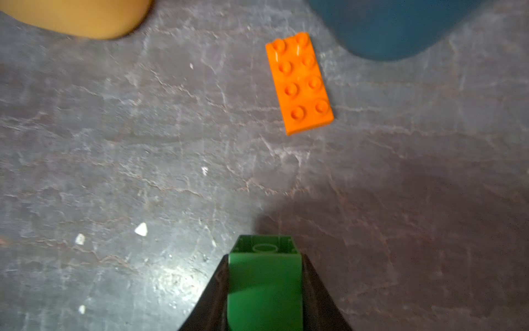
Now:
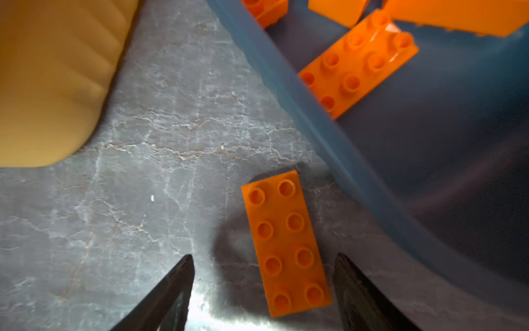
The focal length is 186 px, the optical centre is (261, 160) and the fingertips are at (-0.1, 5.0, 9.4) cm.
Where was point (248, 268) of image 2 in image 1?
[268, 111]
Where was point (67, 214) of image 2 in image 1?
[119, 81]
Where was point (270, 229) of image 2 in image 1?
[288, 66]
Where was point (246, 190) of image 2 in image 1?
[270, 44]
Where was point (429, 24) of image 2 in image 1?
out of view
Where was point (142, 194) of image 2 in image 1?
[183, 64]
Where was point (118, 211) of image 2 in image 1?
[163, 77]
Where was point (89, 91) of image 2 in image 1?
out of view
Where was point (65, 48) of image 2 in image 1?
out of view
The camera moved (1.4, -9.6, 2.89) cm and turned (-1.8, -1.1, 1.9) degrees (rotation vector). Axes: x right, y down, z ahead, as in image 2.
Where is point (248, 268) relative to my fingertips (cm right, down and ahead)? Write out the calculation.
Match in image 1: (268, 111)
Lens distortion: small
Without the rotation = (268, 111) rotated by (1.8, 1.1, -1.9) degrees = (270, 104)
Disparity in y = 104 − 268 = -164 px
Pixels from centre = 104 − 160 = -56 px
Depth = (focal length × move down − pixels from centre × move ahead) ÷ disparity = (186 × (-9.6) − (-56) × 2.89) ÷ (-164) = (-1785.6 − (-161.84)) ÷ (-164) = -1623.76 ÷ (-164) = 9.9 cm
Right of the camera ≈ -0.7 cm
Down from the camera ≈ 5.4 cm
Offset = (right, down, depth) − fingertips = (-0.7, 5.4, 9.9) − (-0.1, 5.0, 9.4) = (-0.6, 0.4, 0.5) cm
Would closing now pinch that exact spot? yes
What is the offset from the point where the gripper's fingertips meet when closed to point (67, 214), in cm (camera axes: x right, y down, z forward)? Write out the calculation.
Match in image 1: (119, 81)
Lens distortion: small
Without the rotation = (119, 81) rotated by (1.8, 1.1, -1.9) degrees = (120, 80)
Disparity in y = 80 − 214 = -134 px
Pixels from centre = 80 − 160 = -80 px
Depth = (focal length × move down − pixels from centre × move ahead) ÷ disparity = (186 × (-9.6) − (-80) × 2.89) ÷ (-134) = (-1785.6 − (-231.2)) ÷ (-134) = -1554.4 ÷ (-134) = 11.6 cm
Right of the camera ≈ -12.1 cm
Down from the camera ≈ 3.1 cm
Offset = (right, down, depth) − fingertips = (-12.1, 3.1, 11.6) − (-0.1, 5.0, 9.4) = (-12.0, -1.9, 2.2) cm
Would closing now pinch that exact spot? no
